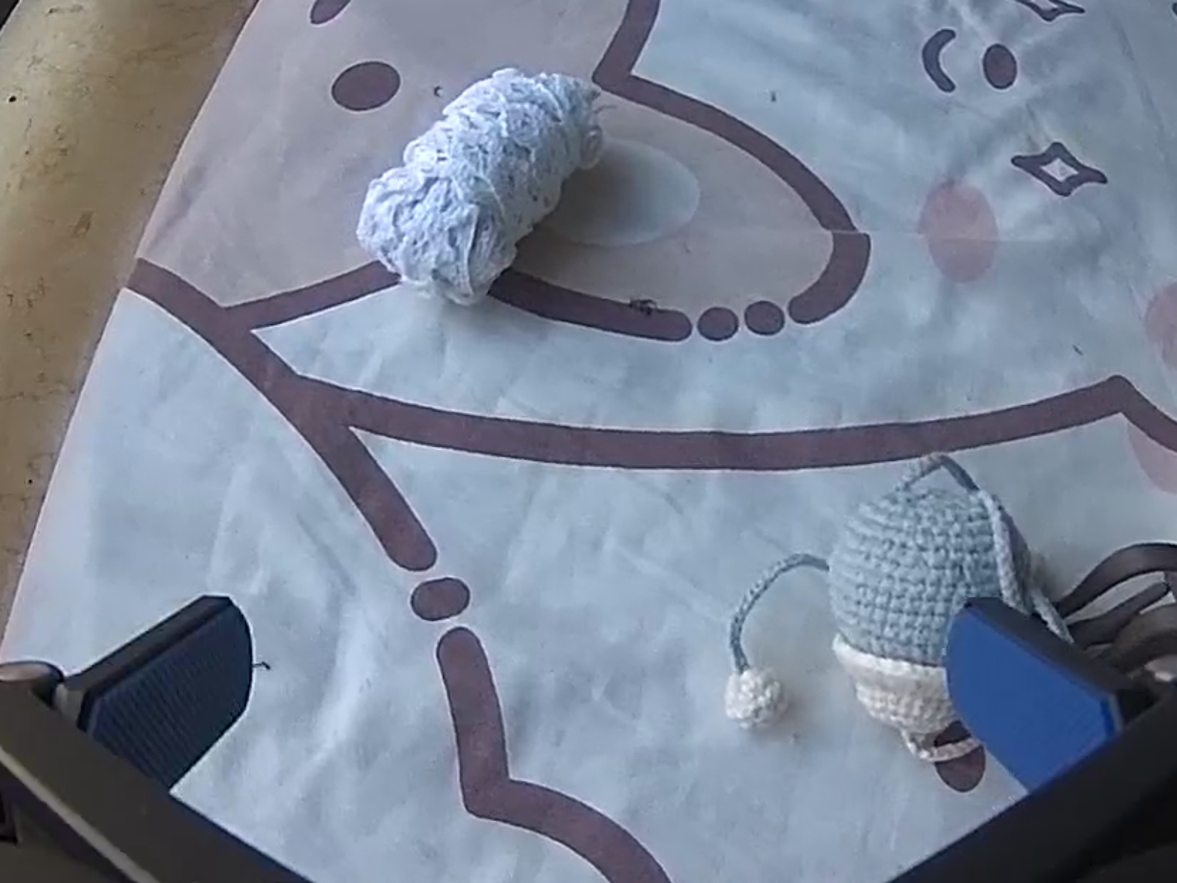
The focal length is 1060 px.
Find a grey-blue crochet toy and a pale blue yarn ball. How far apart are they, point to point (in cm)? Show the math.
Grey-blue crochet toy: at (914, 562), depth: about 23.0 cm
Pale blue yarn ball: at (478, 190), depth: about 29.1 cm
Difference in the image plane: about 14.1 cm
Depth difference = 29.1 - 23.0 = 6.1 cm
Total distance = sqrt(difference in the image plane^2 + depth difference^2) = sqrt(14.1^2 + 6.1^2) = 15.4 cm
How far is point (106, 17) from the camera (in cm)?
45.9
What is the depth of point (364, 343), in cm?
31.2
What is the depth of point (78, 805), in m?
0.070
